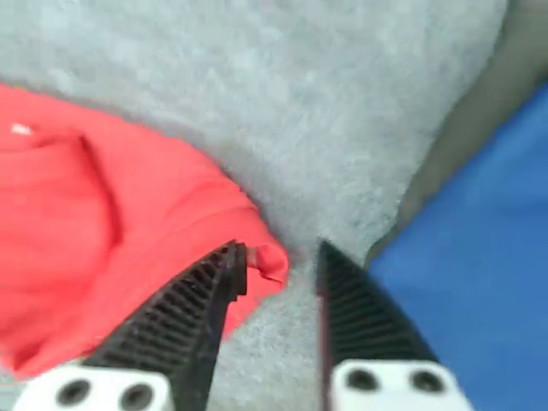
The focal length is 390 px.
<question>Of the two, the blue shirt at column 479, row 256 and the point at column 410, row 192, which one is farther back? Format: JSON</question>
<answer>{"estimate": "point at column 410, row 192"}</answer>
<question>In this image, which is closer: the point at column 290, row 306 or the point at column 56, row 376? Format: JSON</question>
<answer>{"estimate": "point at column 56, row 376"}</answer>
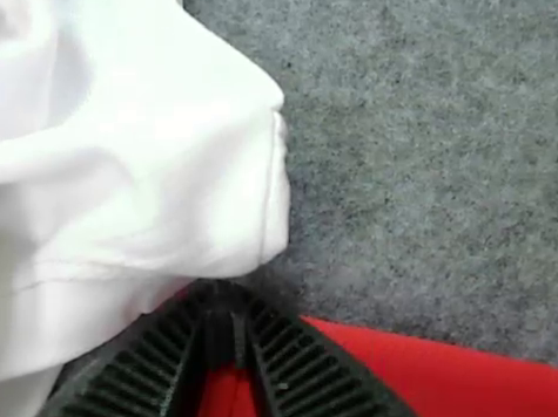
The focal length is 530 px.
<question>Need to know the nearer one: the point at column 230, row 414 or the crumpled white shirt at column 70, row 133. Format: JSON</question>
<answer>{"estimate": "crumpled white shirt at column 70, row 133"}</answer>
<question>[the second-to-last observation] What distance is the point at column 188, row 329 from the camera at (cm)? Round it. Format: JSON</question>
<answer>{"estimate_cm": 9}</answer>
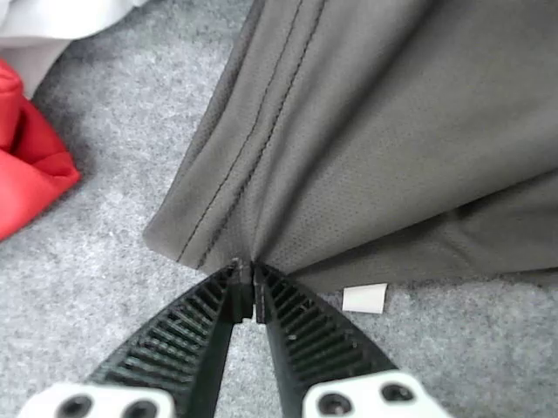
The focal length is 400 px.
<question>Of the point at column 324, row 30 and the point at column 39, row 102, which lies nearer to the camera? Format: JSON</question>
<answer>{"estimate": "point at column 324, row 30"}</answer>
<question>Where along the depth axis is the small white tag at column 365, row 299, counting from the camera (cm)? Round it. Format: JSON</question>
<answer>{"estimate_cm": 14}</answer>
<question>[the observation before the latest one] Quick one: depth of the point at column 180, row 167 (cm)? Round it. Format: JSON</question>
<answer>{"estimate_cm": 10}</answer>
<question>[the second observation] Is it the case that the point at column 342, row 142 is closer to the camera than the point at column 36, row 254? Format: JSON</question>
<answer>{"estimate": false}</answer>
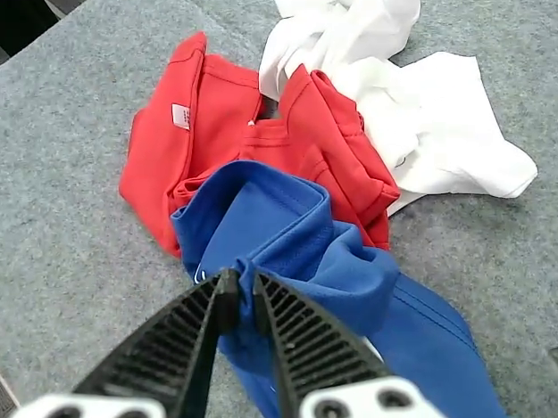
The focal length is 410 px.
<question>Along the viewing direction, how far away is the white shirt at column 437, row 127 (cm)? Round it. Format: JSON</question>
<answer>{"estimate_cm": 29}</answer>
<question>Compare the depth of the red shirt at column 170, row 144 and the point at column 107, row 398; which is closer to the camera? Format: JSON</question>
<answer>{"estimate": "point at column 107, row 398"}</answer>
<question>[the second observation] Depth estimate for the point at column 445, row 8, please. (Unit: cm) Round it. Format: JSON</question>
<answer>{"estimate_cm": 15}</answer>
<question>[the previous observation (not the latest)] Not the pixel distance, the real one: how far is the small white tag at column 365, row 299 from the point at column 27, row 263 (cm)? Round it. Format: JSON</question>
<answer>{"estimate_cm": 13}</answer>
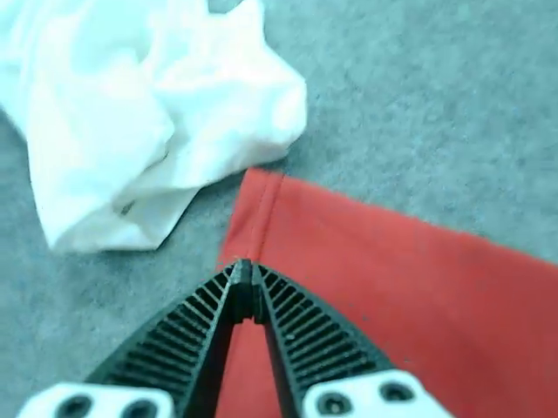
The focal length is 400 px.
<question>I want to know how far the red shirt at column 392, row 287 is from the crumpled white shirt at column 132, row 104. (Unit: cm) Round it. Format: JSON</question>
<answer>{"estimate_cm": 14}</answer>
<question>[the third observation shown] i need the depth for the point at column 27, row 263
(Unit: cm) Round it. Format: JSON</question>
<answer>{"estimate_cm": 15}</answer>
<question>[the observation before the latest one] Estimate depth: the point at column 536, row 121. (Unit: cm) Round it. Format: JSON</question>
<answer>{"estimate_cm": 30}</answer>
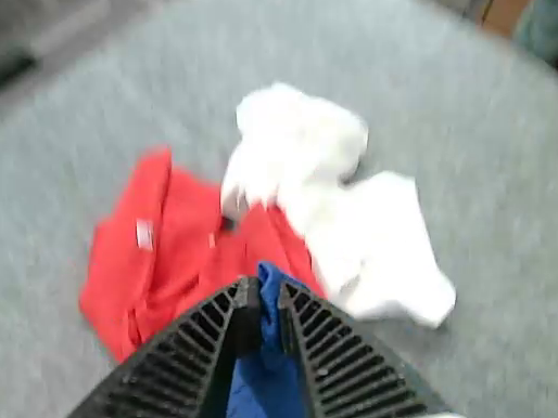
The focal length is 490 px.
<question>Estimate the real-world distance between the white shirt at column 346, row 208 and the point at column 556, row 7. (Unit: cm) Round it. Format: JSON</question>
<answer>{"estimate_cm": 86}</answer>
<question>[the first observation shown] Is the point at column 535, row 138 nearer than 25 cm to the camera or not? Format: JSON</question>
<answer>{"estimate": true}</answer>
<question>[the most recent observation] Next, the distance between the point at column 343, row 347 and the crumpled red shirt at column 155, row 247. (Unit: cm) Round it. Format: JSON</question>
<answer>{"estimate_cm": 29}</answer>
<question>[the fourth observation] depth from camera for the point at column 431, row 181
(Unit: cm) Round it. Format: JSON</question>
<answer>{"estimate_cm": 27}</answer>
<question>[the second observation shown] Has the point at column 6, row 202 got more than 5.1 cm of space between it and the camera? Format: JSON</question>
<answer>{"estimate": true}</answer>
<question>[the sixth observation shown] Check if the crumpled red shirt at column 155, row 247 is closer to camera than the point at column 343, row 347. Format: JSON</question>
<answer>{"estimate": false}</answer>
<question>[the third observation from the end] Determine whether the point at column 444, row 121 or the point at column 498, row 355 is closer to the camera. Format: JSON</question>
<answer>{"estimate": "point at column 498, row 355"}</answer>
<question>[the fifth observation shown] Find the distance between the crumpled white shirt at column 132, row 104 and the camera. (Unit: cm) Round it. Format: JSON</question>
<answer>{"estimate_cm": 18}</answer>
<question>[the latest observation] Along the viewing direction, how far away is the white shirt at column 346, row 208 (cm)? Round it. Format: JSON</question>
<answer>{"estimate_cm": 41}</answer>
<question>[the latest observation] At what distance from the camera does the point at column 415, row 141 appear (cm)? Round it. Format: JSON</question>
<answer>{"estimate_cm": 46}</answer>
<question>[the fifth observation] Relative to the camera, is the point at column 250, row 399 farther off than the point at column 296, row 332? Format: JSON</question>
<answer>{"estimate": true}</answer>
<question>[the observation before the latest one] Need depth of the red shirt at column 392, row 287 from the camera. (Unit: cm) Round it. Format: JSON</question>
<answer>{"estimate_cm": 18}</answer>
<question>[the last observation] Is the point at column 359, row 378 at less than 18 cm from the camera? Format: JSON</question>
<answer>{"estimate": true}</answer>
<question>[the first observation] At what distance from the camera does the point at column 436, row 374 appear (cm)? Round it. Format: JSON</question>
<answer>{"estimate_cm": 8}</answer>
